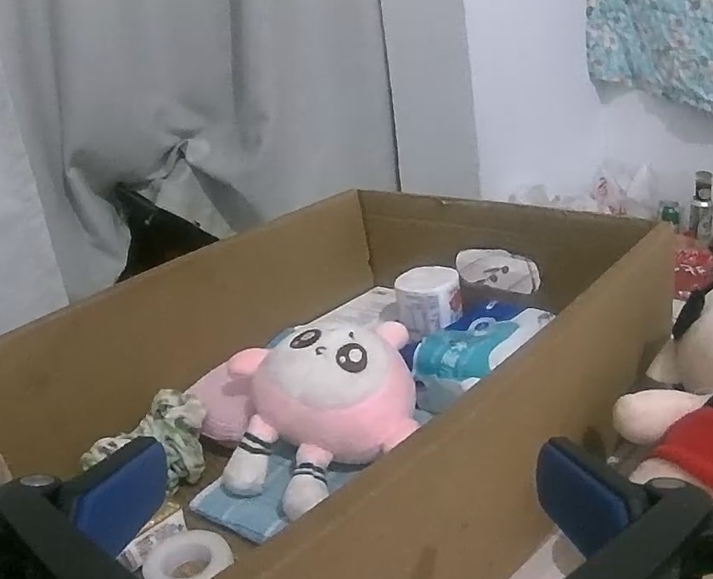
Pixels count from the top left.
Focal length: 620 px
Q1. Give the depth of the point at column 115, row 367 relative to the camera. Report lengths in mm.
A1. Approximately 402 mm

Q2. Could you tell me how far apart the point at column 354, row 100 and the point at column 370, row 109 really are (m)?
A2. Approximately 0.057 m

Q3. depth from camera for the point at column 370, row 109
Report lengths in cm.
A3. Approximately 160.3 cm

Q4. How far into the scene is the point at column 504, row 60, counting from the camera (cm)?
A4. Approximately 148.8 cm

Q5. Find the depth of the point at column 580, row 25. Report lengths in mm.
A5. Approximately 1604 mm

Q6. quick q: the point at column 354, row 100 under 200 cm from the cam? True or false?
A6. True

